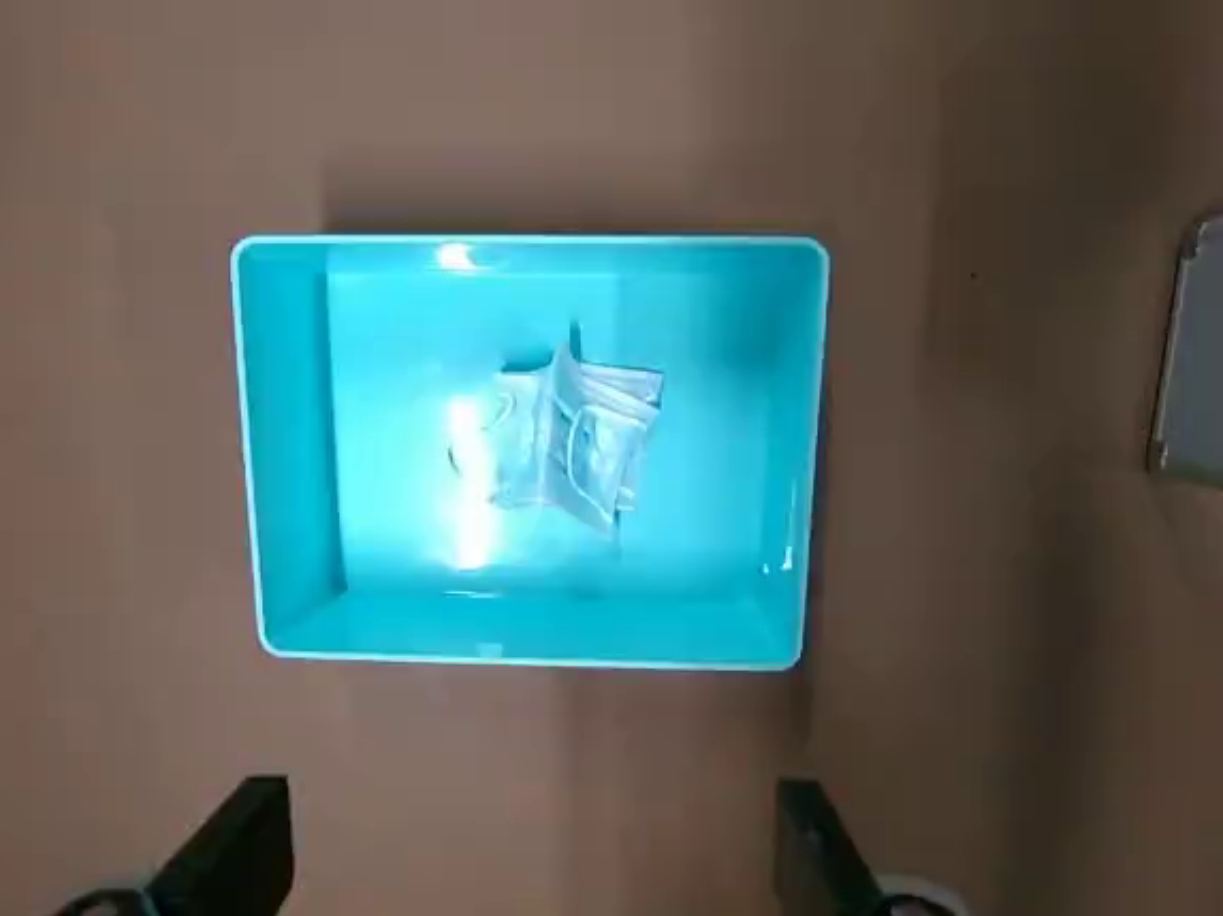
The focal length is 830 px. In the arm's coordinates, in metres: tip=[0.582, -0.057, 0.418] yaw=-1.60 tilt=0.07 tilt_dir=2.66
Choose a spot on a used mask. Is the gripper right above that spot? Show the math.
Used mask: at (564, 438)
Where the gripper would land: (598, 484)
Gap right in the picture ~ -0.023 m
Gap up in the picture ~ 0.031 m
Picture right, in the arm's axes = (cos(yaw), sin(yaw)) = (cos(-1.60), sin(-1.60)) = (-0.029, -1.000)
Picture up, in the arm's axes = (-sin(yaw), cos(yaw)) = (1.000, -0.029)
Move = gap right * picture right + gap up * picture up = -0.023 * (-0.029, -1.000) + 0.031 * (1.000, -0.029) = (0.032, 0.022) m
Goal = tip + move = (0.582, -0.057) + (0.032, 0.022) = (0.614, -0.035) m
Length of the move = sqrt(0.032**2 + 0.022**2) = 0.039 m
Lined up (within 0.02 m)? 0.039 >= 0.02, so no
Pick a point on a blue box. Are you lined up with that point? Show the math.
Blue box: at (530, 637)
Where the gripper would land: (598, 484)
Gap right in the picture ~ -0.041 m
Gap up in the picture ~ -0.088 m
Picture right, in the arm's axes = (cos(yaw), sin(yaw)) = (cos(-1.60), sin(-1.60)) = (-0.029, -1.000)
Picture up, in the arm's axes = (-sin(yaw), cos(yaw)) = (1.000, -0.029)
Move = gap right * picture right + gap up * picture up = -0.041 * (-0.029, -1.000) + (-0.088) * (1.000, -0.029) = (-0.087, 0.044) m
Goal = tip + move = (0.582, -0.057) + (-0.087, 0.044) = (0.495, -0.013) m
Length of the move = sqrt((-0.087)**2 + 0.044**2) = 0.097 m
Lined up (within 0.02 m)? 0.097 >= 0.02, so no
